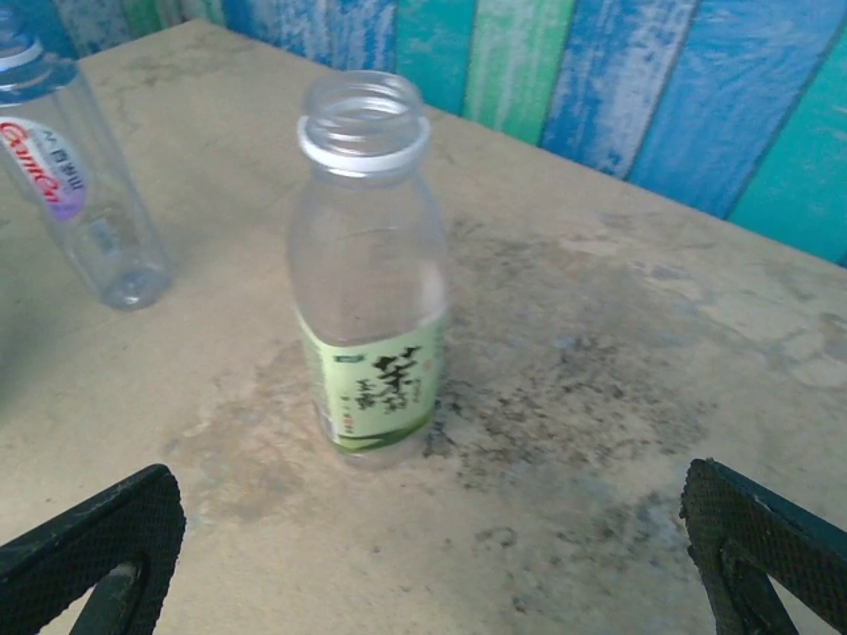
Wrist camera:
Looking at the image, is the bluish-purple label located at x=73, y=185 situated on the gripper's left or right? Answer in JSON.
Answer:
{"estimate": "left"}
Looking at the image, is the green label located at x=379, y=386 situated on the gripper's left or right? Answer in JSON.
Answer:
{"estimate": "left"}
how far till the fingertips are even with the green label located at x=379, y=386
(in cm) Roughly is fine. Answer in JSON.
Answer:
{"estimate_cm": 11}
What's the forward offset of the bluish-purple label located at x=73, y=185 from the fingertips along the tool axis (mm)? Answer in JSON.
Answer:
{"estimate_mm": 203}
